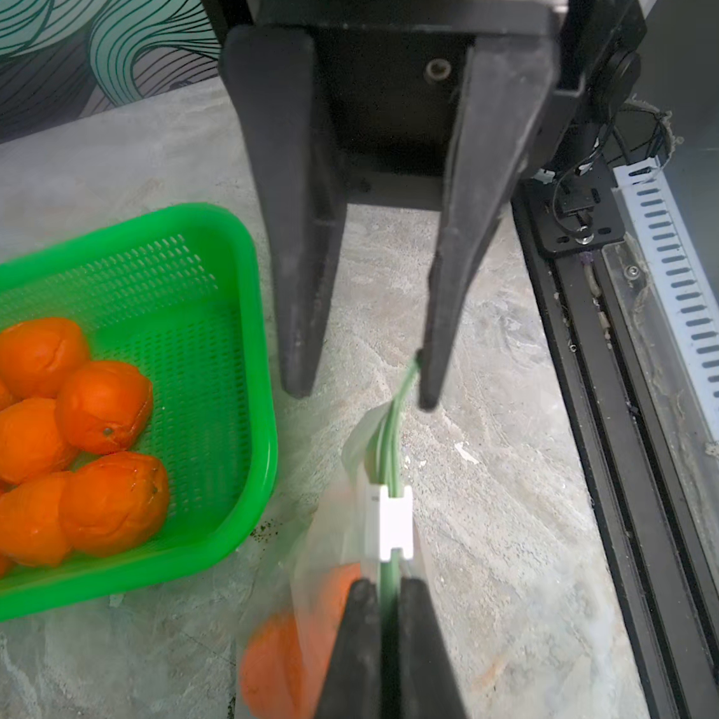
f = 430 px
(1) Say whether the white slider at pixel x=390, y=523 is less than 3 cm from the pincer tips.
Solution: Yes
